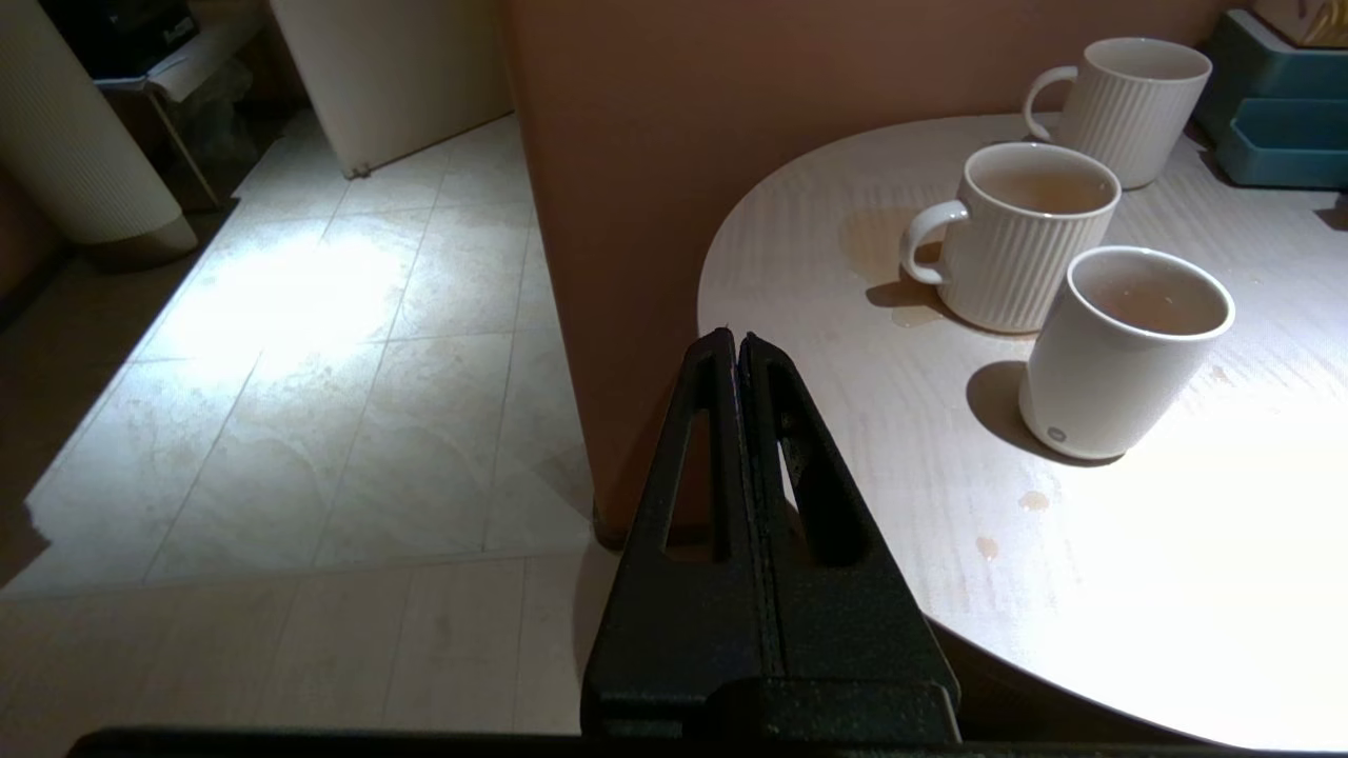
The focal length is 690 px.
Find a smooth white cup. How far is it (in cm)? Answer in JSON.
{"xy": [1027, 217], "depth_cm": 42.2}
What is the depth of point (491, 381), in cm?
154.4
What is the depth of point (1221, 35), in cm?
65.0
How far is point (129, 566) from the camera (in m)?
1.274
